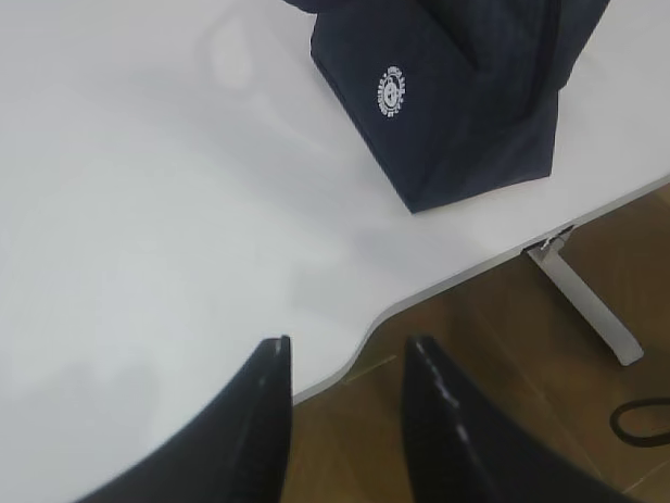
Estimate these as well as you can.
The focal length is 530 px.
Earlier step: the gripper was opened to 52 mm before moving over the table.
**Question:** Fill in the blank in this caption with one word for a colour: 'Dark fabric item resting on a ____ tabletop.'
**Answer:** White

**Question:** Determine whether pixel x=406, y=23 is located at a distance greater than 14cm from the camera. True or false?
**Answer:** true

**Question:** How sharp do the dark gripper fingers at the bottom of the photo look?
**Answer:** Blurry and out of focus

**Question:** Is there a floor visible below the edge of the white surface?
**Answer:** Yes, a brown floor is visible below it.

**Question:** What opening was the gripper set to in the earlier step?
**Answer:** 52 mm

